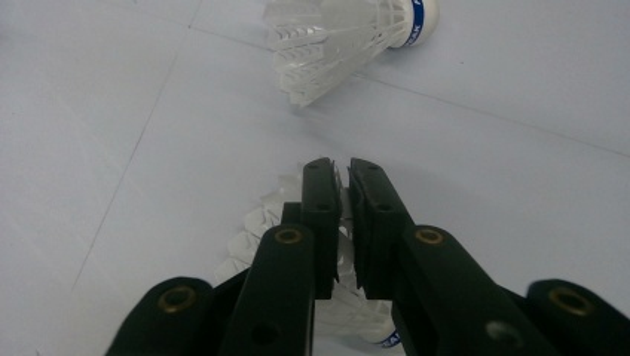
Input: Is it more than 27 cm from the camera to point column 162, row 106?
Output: No.
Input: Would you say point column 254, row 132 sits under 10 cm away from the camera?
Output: No.
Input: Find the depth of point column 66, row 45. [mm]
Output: 163 mm.
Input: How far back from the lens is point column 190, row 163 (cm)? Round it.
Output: 15 cm.
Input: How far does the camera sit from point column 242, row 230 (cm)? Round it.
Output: 14 cm.
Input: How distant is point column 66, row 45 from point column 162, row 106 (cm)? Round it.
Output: 6 cm.
